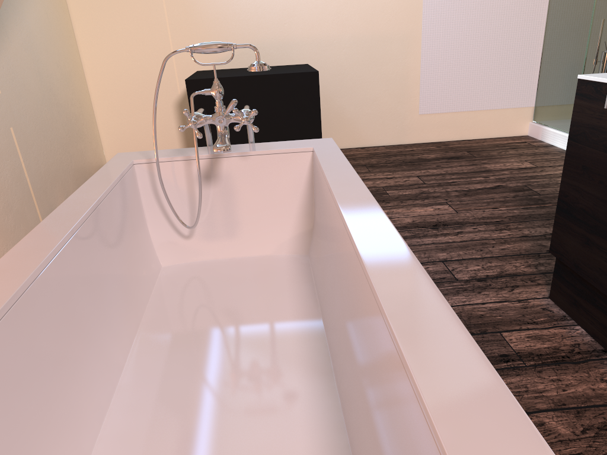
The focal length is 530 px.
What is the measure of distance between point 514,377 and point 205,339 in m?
0.98

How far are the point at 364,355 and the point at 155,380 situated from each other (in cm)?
56

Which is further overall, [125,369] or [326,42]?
[326,42]

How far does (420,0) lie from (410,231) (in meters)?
2.54

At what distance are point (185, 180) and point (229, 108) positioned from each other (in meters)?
0.37

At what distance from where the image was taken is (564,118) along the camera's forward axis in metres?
4.34

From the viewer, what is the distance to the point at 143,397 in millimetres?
1210

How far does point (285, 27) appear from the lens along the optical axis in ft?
14.3

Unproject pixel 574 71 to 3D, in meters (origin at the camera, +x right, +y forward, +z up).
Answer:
(2.14, 4.15, 1.40)

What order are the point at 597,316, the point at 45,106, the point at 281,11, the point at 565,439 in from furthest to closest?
the point at 281,11 → the point at 45,106 → the point at 597,316 → the point at 565,439

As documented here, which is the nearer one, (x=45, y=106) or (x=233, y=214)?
(x=233, y=214)

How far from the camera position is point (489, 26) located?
4493 mm

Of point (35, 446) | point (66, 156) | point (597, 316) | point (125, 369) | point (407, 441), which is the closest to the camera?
point (407, 441)

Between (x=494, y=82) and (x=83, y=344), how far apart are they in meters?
4.48

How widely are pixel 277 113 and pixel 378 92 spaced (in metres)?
1.45

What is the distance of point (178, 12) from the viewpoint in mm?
4260

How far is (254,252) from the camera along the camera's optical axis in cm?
190

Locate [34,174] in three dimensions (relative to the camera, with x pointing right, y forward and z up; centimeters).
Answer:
(-166, 324, 46)

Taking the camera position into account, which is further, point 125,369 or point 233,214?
point 233,214

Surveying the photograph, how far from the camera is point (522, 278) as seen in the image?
2.27 metres

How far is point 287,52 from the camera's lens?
14.6ft

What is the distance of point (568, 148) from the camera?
5.95ft

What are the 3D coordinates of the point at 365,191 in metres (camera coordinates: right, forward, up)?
(0.16, 1.33, 0.14)
